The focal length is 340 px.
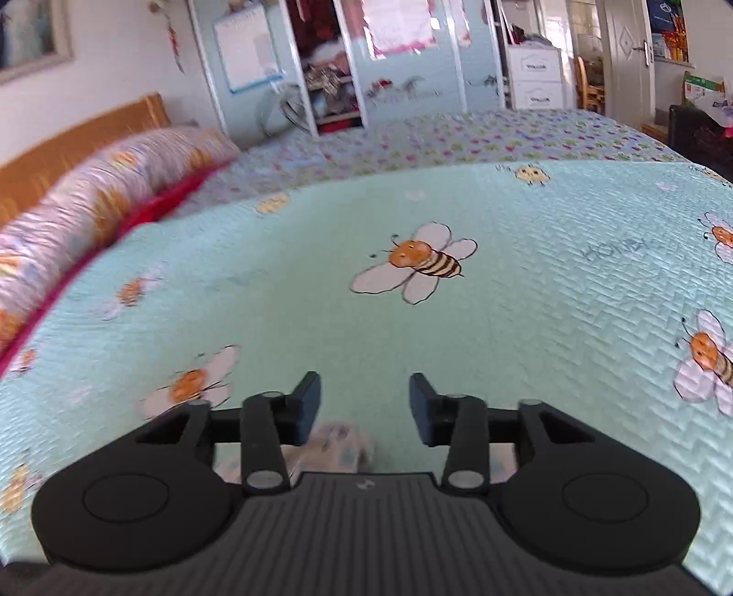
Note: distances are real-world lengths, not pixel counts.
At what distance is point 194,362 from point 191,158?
1.096 meters

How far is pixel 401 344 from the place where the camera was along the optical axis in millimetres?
330

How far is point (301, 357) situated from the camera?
1.126 ft

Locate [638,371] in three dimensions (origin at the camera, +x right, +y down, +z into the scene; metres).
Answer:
(0.241, 0.064, 0.230)

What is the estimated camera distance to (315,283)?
44.7 cm

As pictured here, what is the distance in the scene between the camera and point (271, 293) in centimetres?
45.1

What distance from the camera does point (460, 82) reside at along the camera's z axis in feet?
5.975

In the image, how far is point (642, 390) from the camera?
215 millimetres

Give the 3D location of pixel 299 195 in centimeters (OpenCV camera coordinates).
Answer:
(-15.9, -23.9, 75.1)

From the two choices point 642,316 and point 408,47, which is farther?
point 408,47

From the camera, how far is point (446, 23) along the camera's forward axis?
1.575 metres

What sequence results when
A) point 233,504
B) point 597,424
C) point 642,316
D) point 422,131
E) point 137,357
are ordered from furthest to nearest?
point 422,131 > point 137,357 > point 642,316 > point 597,424 > point 233,504

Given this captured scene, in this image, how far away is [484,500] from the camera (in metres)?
0.051

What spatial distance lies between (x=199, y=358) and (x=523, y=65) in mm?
2337

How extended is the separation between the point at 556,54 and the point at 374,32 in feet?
3.914

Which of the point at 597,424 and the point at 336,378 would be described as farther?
the point at 336,378

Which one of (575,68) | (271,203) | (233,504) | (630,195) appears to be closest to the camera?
(233,504)

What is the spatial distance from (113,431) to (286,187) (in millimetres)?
712

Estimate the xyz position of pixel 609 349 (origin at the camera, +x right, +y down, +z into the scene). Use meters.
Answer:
(0.225, 0.047, 0.259)

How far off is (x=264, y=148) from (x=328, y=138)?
0.371 metres

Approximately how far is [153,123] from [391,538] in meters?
1.924

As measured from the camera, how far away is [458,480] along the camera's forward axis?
5.7 centimetres

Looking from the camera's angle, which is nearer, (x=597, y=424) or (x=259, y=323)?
(x=597, y=424)
